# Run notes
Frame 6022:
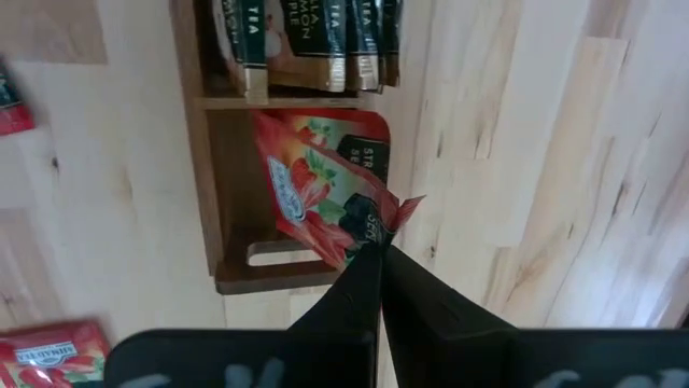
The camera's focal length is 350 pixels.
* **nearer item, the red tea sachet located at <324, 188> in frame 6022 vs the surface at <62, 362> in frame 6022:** The red tea sachet located at <324, 188> in frame 6022
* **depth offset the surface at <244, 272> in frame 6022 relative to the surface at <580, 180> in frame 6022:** -9.5 centimetres
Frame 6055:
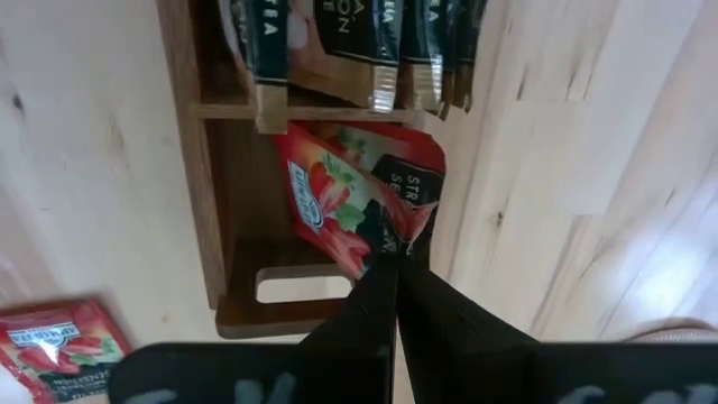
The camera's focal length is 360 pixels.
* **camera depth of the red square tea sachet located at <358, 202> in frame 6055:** 11.2 centimetres
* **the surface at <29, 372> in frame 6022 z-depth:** 22.0 centimetres
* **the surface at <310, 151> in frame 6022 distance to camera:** 11.6 centimetres
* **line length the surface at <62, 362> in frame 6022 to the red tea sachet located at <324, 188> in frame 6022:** 23.0 centimetres
